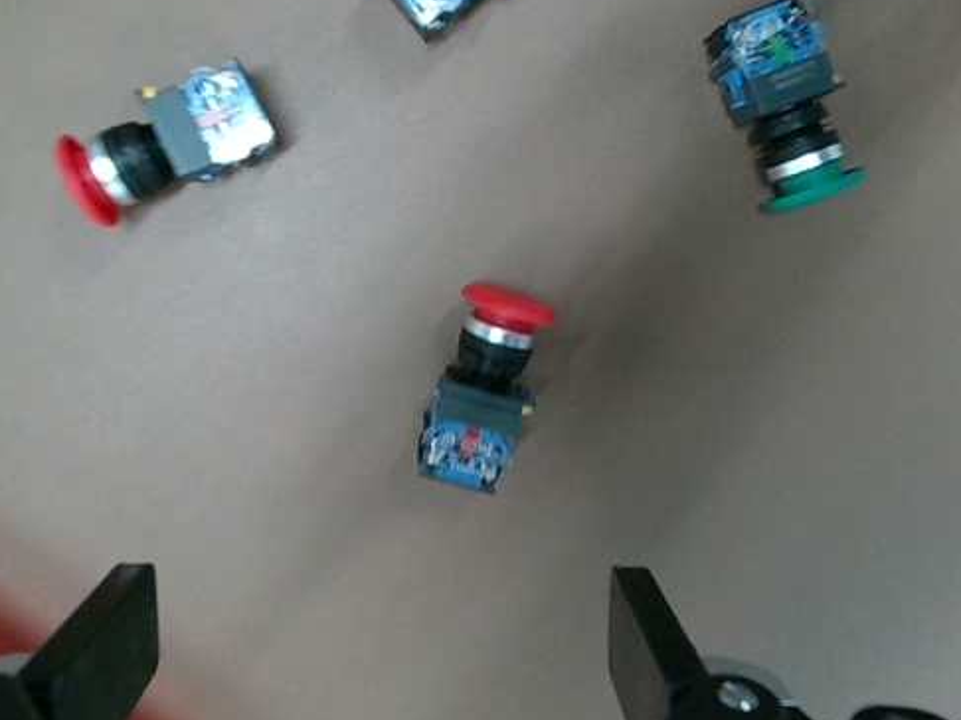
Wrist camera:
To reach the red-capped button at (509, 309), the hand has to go right.
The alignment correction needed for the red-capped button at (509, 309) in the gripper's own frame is 4 cm right and 4 cm up.
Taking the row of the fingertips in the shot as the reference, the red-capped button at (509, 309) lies above it.
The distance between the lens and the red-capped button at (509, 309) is 29 cm.
